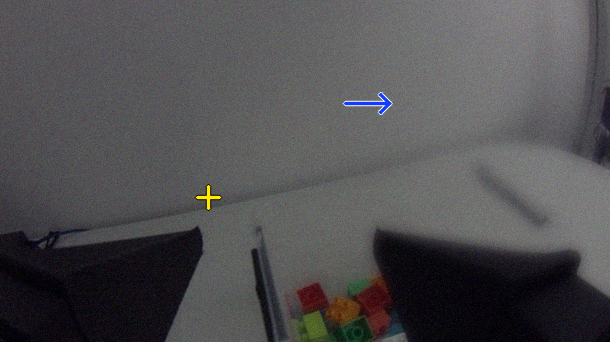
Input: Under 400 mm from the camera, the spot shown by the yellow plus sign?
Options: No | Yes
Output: No
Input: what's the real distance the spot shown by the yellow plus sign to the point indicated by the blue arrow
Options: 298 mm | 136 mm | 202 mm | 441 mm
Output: 441 mm
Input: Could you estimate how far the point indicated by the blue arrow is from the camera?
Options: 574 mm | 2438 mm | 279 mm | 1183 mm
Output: 574 mm
